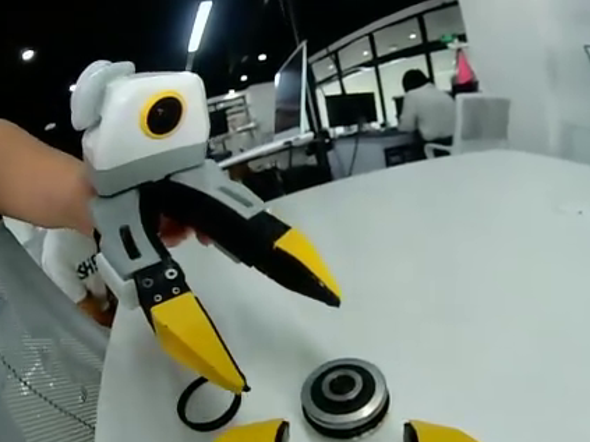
Q1. So how far away from us is pixel <310, 208> in this picture?
A. 170.6 cm
B. 49.3 cm
C. 26.5 cm
D. 91.7 cm
A1. B.

Q2. State how much farther from the camera pixel <586, 159> is than pixel <430, 261>.
A. 86.7 cm
B. 40.8 cm
A2. B.

Q3. Find the distance between pixel <202, 169> and the camera.
A. 34.7 cm
B. 19.2 cm
A3. B.

Q4. From this vantage point, how far off is pixel <509, 50>?
A. 294.2 cm
B. 157.2 cm
A4. B.

Q5. Along the viewing direction, how far away is pixel <465, 319>?
A. 70.4 cm
B. 16.4 cm
C. 34.0 cm
D. 7.9 cm
A5. B.

Q6. Find the depth of pixel <416, 117>.
A. 63.1 cm
B. 107.1 cm
C. 181.9 cm
D. 37.2 cm
A6. C.

